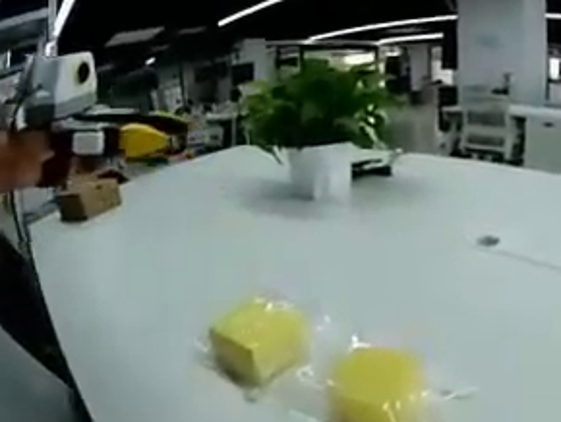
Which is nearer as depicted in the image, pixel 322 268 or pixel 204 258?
pixel 322 268

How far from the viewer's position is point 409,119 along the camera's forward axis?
552.4cm

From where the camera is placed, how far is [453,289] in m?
0.474

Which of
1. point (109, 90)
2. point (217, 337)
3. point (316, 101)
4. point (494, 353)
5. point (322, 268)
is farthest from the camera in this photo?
point (109, 90)

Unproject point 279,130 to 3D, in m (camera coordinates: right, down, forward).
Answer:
(-0.008, -0.180, 0.916)

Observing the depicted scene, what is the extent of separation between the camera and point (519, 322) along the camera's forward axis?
0.378 meters

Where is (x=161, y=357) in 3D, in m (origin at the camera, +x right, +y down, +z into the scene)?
(-0.151, 0.163, 0.456)

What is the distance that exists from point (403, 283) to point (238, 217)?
0.486m

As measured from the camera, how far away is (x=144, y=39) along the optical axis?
5.693 metres

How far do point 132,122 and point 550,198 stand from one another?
32.43 inches

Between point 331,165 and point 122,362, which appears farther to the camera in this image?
point 331,165

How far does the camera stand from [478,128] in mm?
3148

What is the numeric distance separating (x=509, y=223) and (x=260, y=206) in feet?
1.846

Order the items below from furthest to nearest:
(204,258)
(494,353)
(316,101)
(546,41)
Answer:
(546,41) → (316,101) → (204,258) → (494,353)

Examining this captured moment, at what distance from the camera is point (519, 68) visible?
4602 millimetres

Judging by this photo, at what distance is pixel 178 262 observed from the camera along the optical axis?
0.737 metres

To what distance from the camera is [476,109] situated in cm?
314.7

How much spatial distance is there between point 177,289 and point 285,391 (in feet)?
1.044

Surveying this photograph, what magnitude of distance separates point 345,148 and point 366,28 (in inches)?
223.08

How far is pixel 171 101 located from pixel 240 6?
5.601ft

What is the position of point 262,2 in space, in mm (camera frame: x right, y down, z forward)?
(-477, -3044, 5493)

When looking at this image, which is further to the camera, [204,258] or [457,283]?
[204,258]

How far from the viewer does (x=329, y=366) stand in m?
0.380
